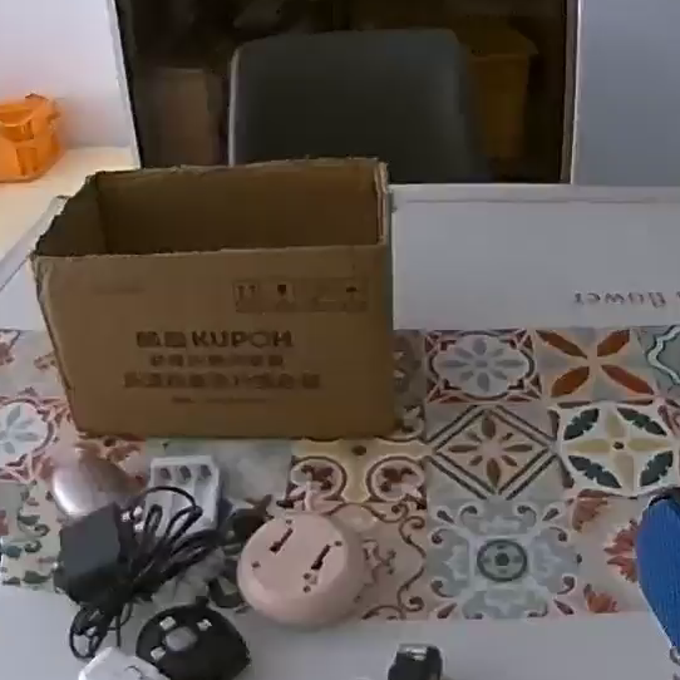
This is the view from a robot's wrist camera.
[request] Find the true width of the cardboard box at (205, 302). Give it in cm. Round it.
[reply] Around 23 cm, I'd say.
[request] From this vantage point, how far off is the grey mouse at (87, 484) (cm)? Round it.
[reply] I'd estimate 47 cm.
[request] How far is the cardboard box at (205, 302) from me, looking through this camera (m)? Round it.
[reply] Roughly 0.48 m.
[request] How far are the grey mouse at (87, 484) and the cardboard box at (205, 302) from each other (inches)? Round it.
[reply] About 6 in.
